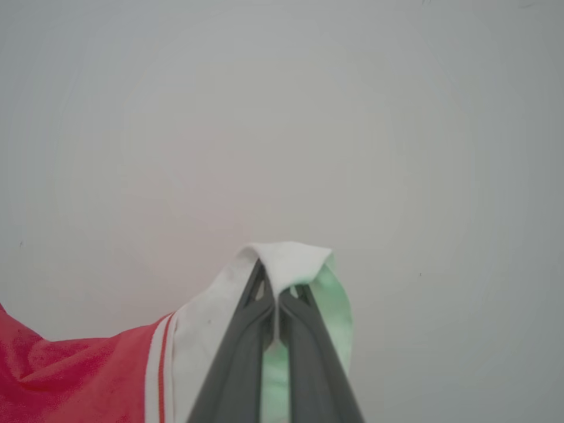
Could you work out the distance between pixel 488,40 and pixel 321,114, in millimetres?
217 mm.
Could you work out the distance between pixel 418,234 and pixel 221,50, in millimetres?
340 mm.
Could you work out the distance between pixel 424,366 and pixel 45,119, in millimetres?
578 mm.
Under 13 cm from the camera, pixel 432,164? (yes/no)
No.
